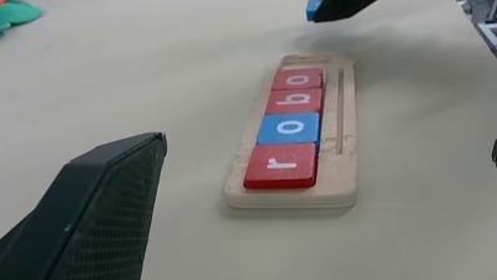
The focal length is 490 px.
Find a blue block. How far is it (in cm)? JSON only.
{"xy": [301, 128], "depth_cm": 24.8}
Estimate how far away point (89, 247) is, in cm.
6.6
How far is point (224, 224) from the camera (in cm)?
20.8
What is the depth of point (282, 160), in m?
0.23
